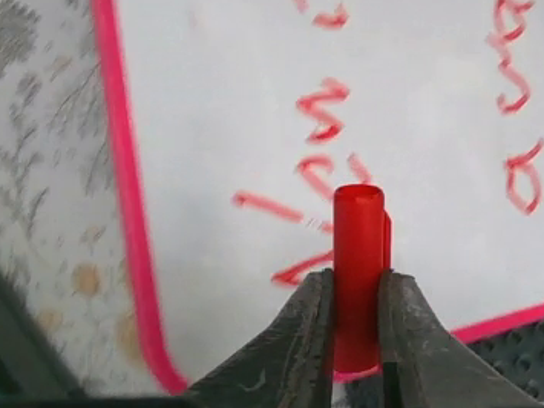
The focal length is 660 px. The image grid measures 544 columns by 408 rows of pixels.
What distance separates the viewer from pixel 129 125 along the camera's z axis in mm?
199

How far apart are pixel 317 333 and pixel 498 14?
23.9 centimetres

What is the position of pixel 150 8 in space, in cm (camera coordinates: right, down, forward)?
(-3.6, -6.0, 20.9)

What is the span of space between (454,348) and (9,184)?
424 mm

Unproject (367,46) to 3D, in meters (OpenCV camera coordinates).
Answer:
(0.037, -0.060, 0.251)

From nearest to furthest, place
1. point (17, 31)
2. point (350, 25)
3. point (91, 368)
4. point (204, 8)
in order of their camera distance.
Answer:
point (204, 8) → point (350, 25) → point (91, 368) → point (17, 31)

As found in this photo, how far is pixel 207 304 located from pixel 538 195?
6.56 inches

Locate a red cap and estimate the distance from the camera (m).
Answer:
(356, 269), 0.140 m

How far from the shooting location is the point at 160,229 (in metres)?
0.197

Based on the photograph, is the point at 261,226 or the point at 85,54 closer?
the point at 261,226

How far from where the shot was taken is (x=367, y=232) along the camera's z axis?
13.9cm

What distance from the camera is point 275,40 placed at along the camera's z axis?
23.1cm

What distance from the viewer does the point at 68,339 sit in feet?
1.467

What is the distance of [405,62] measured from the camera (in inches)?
10.24

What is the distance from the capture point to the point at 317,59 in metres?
0.239

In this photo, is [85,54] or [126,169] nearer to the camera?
[126,169]

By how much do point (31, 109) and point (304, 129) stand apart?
295mm

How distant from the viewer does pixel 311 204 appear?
225 mm
